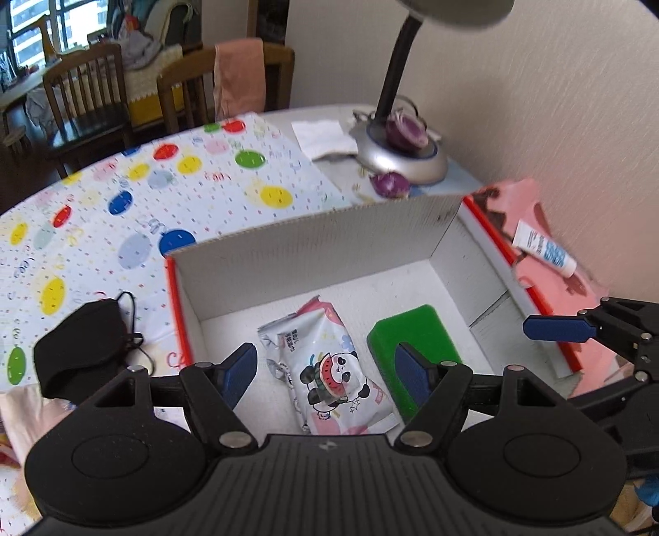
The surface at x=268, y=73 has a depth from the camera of 87cm.
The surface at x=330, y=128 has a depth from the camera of 51cm.
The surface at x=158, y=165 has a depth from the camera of 41cm.
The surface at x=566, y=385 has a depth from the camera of 19cm.
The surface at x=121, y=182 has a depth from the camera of 38cm.
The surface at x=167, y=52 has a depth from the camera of 120cm.
